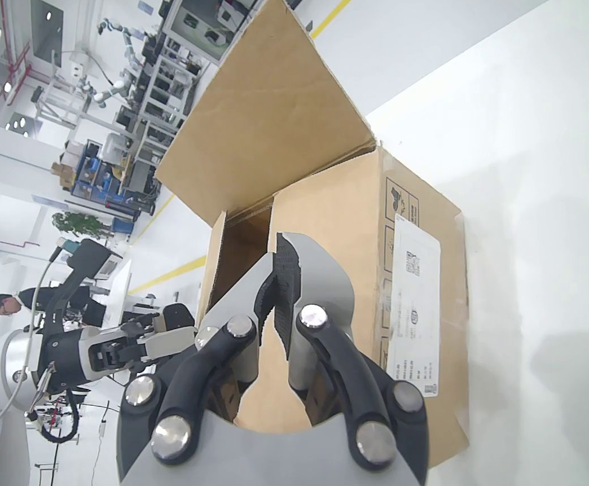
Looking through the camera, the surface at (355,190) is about 20 centimetres away.
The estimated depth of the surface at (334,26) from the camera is 174 centimetres.
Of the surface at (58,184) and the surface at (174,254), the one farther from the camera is the surface at (58,184).
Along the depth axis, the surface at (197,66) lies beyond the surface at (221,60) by 144 centimetres.
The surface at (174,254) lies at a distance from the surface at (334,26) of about 269 centimetres.
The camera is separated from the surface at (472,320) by 26 centimetres.
